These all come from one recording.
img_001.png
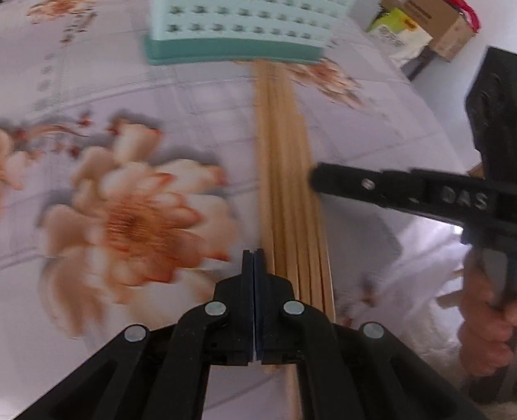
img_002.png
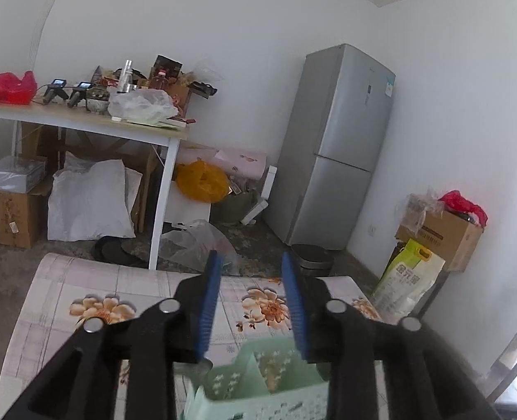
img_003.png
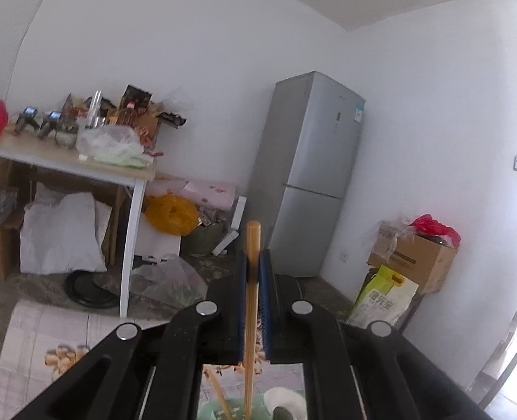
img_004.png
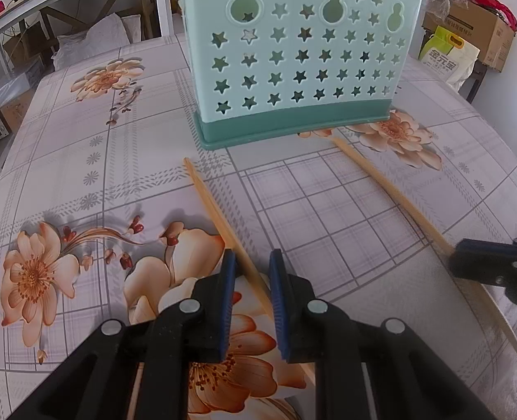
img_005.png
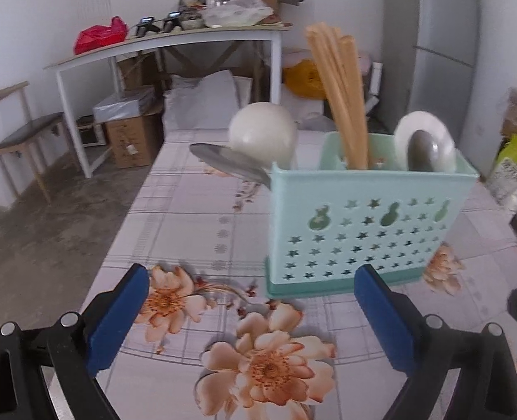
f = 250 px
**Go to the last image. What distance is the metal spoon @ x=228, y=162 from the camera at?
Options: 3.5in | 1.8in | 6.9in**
6.9in

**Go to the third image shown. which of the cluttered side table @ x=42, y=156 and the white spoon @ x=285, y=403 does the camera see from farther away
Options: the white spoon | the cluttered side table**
the cluttered side table

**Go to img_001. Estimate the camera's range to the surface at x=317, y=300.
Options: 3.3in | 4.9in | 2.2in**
4.9in

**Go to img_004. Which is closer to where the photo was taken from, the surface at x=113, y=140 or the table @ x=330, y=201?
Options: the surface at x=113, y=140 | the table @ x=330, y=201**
the table @ x=330, y=201

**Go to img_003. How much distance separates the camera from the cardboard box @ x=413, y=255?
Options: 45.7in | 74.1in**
45.7in

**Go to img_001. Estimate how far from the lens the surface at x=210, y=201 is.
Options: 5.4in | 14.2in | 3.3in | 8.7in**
5.4in

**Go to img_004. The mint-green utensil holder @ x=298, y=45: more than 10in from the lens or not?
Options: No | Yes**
No

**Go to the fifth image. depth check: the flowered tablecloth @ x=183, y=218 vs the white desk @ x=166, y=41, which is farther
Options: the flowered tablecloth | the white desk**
the white desk

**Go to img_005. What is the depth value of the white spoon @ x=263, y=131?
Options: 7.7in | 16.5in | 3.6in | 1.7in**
7.7in

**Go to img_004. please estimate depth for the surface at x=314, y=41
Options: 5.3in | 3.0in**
5.3in

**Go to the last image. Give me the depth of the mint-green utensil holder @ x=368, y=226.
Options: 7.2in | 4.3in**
7.2in

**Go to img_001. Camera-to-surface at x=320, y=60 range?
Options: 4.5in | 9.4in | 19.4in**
9.4in

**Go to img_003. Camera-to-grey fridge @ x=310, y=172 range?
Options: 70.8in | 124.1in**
70.8in

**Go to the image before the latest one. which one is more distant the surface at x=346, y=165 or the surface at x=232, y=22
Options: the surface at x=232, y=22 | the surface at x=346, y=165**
the surface at x=346, y=165

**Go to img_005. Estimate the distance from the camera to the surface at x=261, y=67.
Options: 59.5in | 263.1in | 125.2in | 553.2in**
59.5in

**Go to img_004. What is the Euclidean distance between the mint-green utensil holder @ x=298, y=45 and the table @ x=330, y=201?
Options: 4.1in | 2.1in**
4.1in

